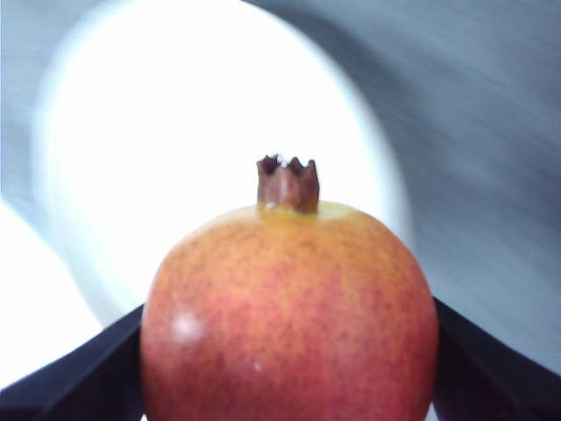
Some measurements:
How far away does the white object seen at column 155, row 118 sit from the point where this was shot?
21.6 cm.
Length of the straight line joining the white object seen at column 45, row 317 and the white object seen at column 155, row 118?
19.1 cm.
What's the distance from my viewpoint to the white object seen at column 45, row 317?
30.0 cm.
